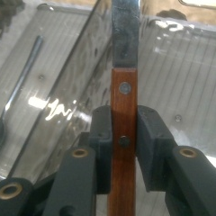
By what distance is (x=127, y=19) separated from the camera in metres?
0.080

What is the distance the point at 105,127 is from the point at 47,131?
10.6cm

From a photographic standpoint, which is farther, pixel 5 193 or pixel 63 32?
pixel 63 32

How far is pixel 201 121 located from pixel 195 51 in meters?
0.089

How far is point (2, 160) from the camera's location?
0.748ft

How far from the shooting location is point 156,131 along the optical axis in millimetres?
72

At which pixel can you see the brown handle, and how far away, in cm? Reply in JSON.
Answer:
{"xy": [123, 112], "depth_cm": 8.6}

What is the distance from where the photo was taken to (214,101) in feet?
0.685

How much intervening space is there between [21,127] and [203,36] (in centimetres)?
25.2

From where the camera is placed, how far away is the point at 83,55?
190 millimetres

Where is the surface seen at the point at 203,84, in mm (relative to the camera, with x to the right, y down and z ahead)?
(106, -26, 218)

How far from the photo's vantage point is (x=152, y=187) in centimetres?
7.2

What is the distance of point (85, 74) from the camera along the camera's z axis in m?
0.205

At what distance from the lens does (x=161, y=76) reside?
0.758ft

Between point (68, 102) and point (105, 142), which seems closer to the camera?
point (105, 142)

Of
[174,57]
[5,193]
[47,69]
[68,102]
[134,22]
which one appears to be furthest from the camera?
[47,69]

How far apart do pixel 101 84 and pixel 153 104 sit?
7.0cm

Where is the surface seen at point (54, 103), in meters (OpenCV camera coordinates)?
(-0.045, -0.004, 0.166)
